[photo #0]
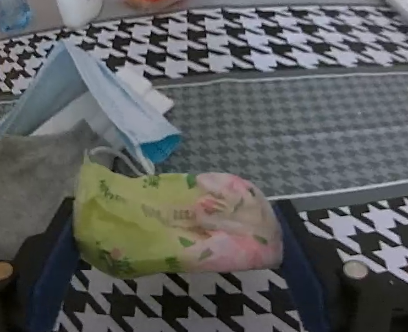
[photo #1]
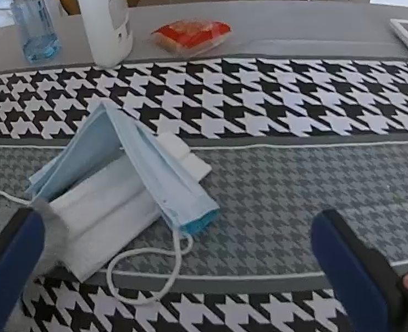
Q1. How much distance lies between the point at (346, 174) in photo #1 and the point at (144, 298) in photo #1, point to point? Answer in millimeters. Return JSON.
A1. {"value_mm": 160}

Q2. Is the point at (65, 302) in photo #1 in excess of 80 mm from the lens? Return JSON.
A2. {"value": true}

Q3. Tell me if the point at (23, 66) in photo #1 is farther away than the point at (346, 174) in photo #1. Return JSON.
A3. {"value": true}

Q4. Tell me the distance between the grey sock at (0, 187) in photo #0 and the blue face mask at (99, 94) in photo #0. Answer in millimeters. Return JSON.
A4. {"value_mm": 80}

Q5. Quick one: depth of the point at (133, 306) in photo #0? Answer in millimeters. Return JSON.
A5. {"value_mm": 148}

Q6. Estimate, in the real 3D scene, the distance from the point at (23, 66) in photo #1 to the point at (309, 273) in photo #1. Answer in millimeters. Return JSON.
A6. {"value_mm": 387}

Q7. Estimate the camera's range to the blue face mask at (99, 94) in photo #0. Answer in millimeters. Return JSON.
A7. {"value_mm": 183}

